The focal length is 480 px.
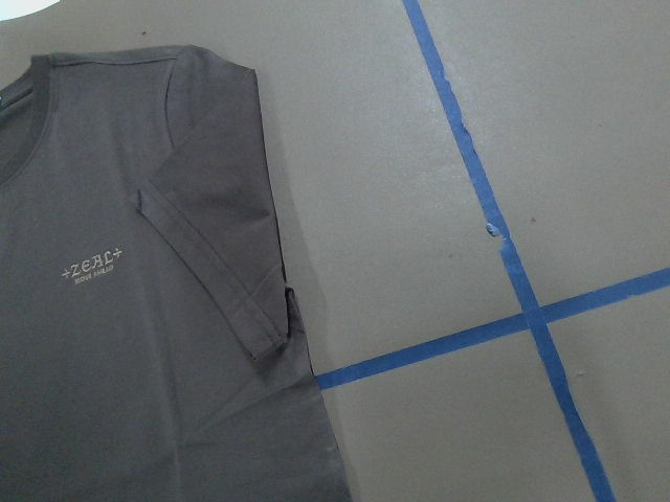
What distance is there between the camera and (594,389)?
274mm

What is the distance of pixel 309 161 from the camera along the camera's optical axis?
35.1cm

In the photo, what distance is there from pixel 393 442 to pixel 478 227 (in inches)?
5.68

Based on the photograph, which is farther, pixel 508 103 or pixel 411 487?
pixel 508 103

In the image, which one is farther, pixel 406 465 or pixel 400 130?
pixel 400 130

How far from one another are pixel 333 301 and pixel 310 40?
8.06 inches

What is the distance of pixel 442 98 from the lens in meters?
0.34

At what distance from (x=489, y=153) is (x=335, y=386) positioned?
18.3 cm

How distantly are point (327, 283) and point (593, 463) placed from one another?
18.6 centimetres

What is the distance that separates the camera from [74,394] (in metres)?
0.35

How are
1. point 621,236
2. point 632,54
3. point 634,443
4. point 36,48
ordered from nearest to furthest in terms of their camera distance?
point 634,443 < point 621,236 < point 632,54 < point 36,48

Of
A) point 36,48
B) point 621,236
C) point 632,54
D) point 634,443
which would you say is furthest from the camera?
point 36,48

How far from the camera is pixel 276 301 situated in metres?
0.32

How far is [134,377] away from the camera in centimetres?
34.0

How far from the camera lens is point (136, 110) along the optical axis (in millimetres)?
399

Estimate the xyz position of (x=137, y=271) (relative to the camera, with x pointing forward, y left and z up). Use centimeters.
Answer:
(36.5, 15.0, -1.7)

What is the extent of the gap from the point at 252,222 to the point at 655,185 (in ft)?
0.85

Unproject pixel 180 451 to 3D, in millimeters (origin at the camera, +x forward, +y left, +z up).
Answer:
(322, 103, -134)

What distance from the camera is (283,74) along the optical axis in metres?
0.37

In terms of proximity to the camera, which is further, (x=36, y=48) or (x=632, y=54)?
(x=36, y=48)

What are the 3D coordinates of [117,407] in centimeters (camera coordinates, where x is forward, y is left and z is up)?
(33.5, 15.1, -10.9)

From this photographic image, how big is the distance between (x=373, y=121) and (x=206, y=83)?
14.3cm

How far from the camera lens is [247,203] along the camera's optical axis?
0.35 m
